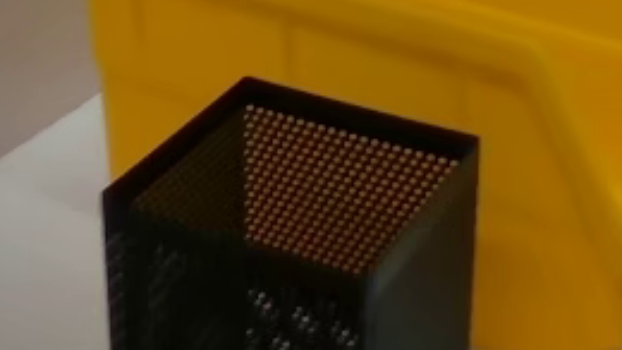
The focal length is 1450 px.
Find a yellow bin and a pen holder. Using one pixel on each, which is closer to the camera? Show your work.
Yellow bin: at (494, 82), depth: about 40.8 cm
Pen holder: at (290, 348), depth: about 33.4 cm
Compare the depths: 33.4 < 40.8
Closer: pen holder
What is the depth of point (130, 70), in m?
0.497
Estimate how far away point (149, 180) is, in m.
0.361
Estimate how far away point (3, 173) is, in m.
0.558
